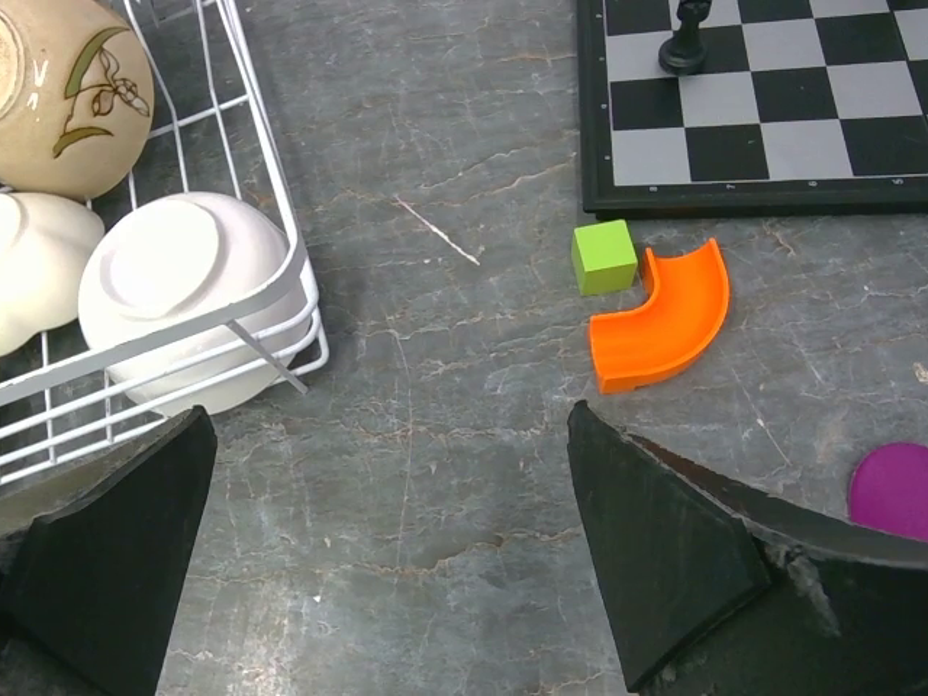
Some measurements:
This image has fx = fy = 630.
> Looking at this image, would you say the rack near (51, 413) sits within 10cm of the gripper's fingertips in a direct line?
no
> Measured from the gripper's fingertips, which is closer: the white round bowl near (12, 242) or the green cube near (605, 257)?
green cube
